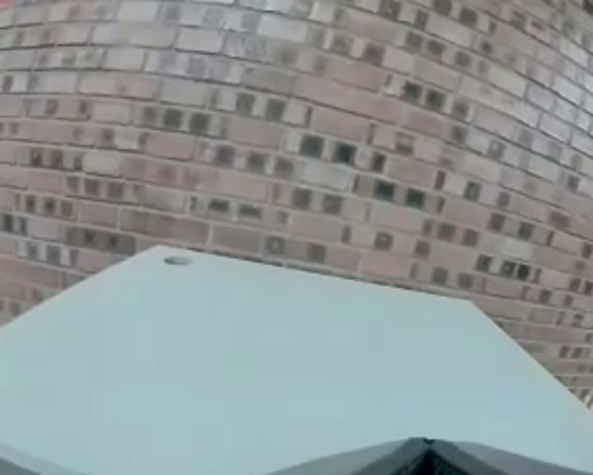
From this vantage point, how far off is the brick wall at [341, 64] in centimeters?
69.9 centimetres

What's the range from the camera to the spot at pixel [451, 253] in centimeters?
74.0 centimetres

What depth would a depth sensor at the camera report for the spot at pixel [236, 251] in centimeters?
79.2 centimetres

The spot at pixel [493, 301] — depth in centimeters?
74.7 centimetres

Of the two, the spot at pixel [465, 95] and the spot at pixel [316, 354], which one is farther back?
the spot at pixel [465, 95]

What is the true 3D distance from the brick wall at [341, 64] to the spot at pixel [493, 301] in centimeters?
73.2 centimetres

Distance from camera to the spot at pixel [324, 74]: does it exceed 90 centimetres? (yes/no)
no

